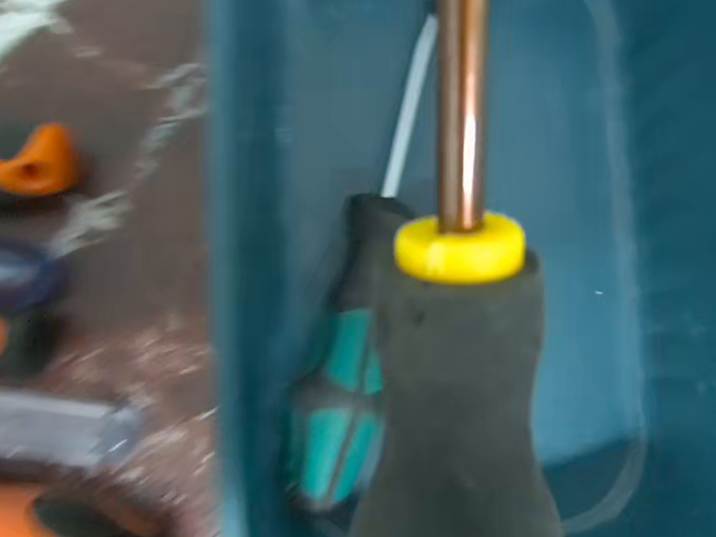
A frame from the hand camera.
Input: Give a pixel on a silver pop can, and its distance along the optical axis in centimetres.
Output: no silver pop can in view
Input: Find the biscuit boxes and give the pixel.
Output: biscuit boxes not found
